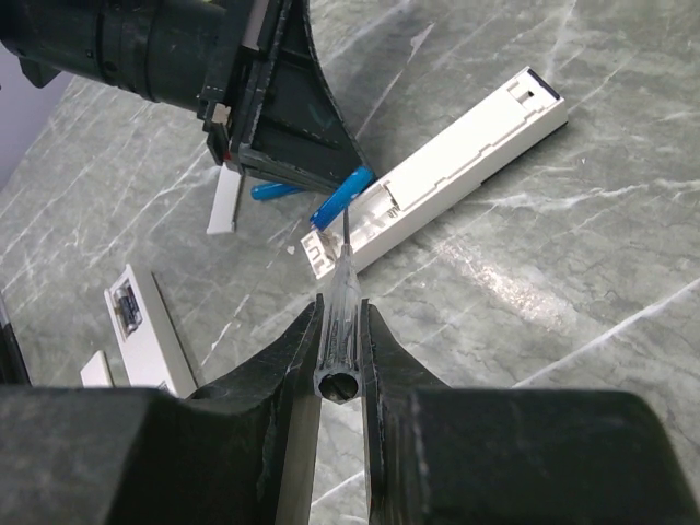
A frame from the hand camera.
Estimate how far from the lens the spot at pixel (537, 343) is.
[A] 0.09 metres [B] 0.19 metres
B
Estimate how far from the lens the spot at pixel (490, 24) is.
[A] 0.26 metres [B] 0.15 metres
A
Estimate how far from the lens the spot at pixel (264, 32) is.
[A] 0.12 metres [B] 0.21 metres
B
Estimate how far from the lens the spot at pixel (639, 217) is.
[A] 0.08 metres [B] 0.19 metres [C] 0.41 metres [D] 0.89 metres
B
